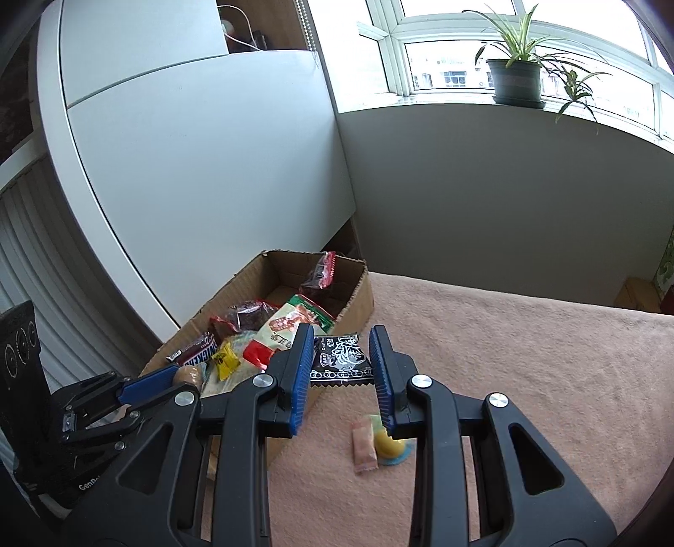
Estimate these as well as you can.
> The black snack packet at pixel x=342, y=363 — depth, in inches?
4.4 inches.
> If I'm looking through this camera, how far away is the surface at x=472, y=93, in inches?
36.8 inches.
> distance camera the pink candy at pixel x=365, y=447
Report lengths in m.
0.169 meters.
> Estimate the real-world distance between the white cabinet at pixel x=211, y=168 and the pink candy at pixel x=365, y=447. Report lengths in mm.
429 millimeters.
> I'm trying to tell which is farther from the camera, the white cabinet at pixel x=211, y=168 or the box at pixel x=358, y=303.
The white cabinet.
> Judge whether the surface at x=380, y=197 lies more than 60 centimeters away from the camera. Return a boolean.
True
